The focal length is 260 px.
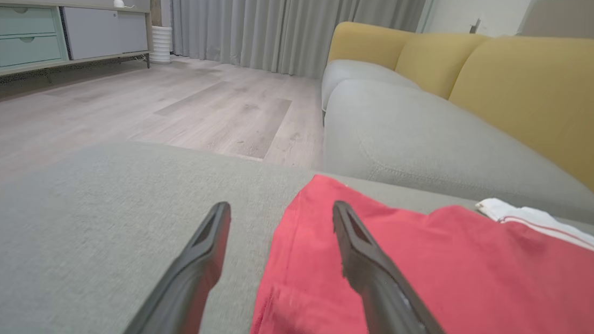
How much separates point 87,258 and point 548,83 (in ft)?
3.97

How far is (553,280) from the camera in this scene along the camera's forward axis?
0.21m

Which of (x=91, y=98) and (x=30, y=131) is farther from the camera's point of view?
(x=91, y=98)

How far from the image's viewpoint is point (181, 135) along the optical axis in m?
1.28

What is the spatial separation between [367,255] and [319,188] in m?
0.19

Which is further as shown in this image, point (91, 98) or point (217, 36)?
point (217, 36)

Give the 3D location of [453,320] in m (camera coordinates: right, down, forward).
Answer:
(0.105, 0.103, 0.172)

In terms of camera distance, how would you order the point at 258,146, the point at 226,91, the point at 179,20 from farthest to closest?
the point at 179,20
the point at 226,91
the point at 258,146

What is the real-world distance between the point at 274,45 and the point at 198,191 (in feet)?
11.40

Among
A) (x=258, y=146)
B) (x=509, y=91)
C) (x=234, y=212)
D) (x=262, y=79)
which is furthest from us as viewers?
(x=262, y=79)

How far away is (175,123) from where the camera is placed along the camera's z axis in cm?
141.2

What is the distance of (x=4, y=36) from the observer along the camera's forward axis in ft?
4.14

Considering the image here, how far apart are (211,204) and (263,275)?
10.7 centimetres

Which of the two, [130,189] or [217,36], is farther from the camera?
[217,36]

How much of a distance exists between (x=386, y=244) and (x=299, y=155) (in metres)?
1.08

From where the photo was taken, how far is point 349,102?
1018mm

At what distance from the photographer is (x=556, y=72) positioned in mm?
843

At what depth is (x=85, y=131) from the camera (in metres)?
1.16

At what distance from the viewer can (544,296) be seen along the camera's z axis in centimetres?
19.2

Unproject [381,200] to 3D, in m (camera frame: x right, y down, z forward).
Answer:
(0.101, 0.041, 0.320)

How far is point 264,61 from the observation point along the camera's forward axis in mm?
3472

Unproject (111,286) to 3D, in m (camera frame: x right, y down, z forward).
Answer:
(-0.121, 0.078, 0.157)

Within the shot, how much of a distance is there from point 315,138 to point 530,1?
1.35 metres
